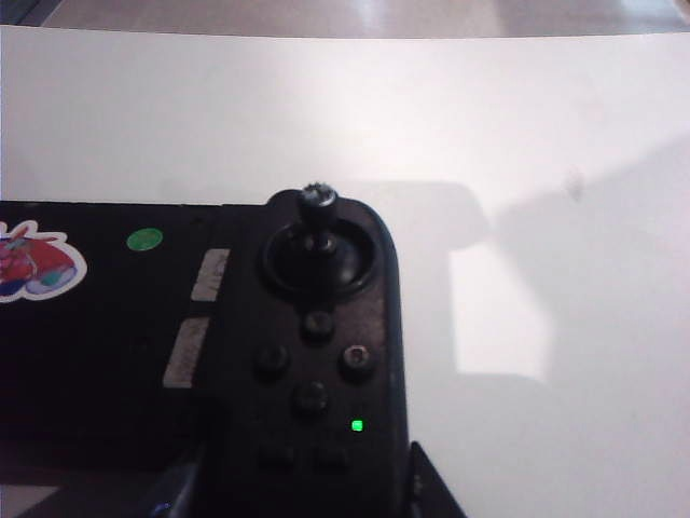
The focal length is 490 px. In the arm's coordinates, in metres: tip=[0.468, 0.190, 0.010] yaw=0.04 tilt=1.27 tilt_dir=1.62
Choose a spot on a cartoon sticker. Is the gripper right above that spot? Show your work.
Cartoon sticker: at (41, 267)
Where the gripper would land: (305, 448)
Gap right in the picture ≈ -0.081 m
Gap up in the picture ≈ 0.053 m
Picture right, in the arm's axes = (cos(yaw), sin(yaw)) = (cos(0.04), sin(0.04)) = (0.999, 0.040)
Picture up, in the arm's axes = (-sin(yaw), cos(yaw)) = (-0.040, 0.999)
Move = gap right * picture right + gap up * picture up = -0.081 * (0.999, 0.040) + 0.053 * (-0.040, 0.999) = (-0.083, 0.050) m
Target = tip + move = (0.468, 0.190) + (-0.083, 0.050) = (0.385, 0.240) m
Distance to move = sqrt((-0.083)^2 + 0.050^2) = 0.097 m
Lined up (within 0.02 m)? 0.097 >= 0.02, so no
